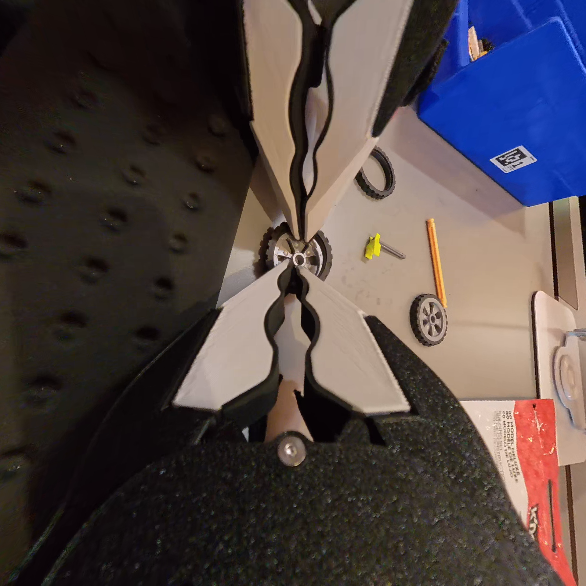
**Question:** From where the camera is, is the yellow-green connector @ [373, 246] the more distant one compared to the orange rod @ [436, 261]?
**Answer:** No

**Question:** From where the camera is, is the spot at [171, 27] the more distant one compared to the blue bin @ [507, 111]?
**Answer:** No

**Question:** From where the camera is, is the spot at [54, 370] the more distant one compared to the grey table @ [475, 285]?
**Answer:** No

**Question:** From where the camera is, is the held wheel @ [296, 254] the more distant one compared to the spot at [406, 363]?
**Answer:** Yes

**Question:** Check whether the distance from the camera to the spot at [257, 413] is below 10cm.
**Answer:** Yes

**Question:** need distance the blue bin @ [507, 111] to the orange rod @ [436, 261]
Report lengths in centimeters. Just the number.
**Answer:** 15.6

